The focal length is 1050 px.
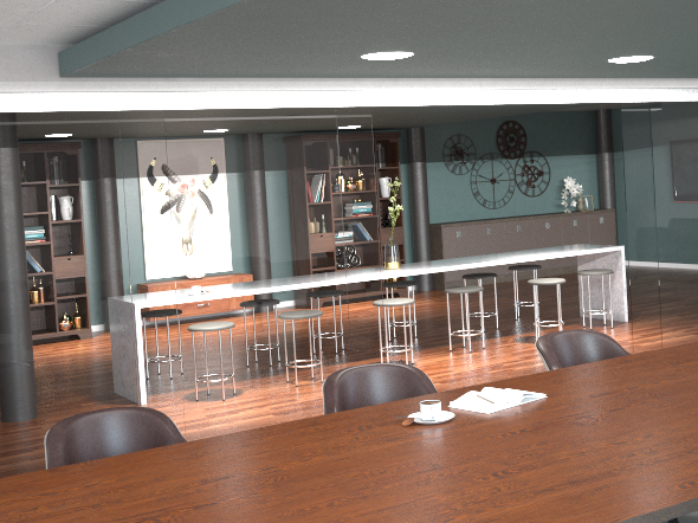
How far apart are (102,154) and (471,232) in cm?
834

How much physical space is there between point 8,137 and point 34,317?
89cm

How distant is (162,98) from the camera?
5515 mm

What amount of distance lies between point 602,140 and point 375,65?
9872 mm

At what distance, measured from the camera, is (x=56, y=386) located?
5335 mm

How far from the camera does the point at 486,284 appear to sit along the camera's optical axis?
44.0 ft

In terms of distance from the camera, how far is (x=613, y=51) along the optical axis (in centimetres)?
526

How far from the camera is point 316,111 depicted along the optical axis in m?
5.98

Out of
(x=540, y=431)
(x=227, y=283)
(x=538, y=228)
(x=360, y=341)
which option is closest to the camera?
(x=540, y=431)

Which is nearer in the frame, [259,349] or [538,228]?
[259,349]

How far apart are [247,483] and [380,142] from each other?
10382mm

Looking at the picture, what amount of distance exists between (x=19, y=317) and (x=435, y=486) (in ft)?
10.6

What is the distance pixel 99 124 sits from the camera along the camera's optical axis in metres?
5.38

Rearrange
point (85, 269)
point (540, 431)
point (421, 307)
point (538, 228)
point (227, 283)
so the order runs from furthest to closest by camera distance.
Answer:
point (538, 228) > point (421, 307) > point (227, 283) > point (85, 269) > point (540, 431)

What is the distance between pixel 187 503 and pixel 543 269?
38.3ft

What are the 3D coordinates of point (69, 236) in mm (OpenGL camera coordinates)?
(-1392, 130, -5332)

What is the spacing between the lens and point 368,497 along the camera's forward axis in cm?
251

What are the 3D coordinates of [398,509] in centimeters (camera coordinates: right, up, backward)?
(11, -56, -241)

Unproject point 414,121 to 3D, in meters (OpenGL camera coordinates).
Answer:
(0.71, 1.51, -11.19)

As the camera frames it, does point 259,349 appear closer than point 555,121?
Yes

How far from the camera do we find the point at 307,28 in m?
3.92

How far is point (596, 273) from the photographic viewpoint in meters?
9.11

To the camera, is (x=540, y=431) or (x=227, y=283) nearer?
(x=540, y=431)
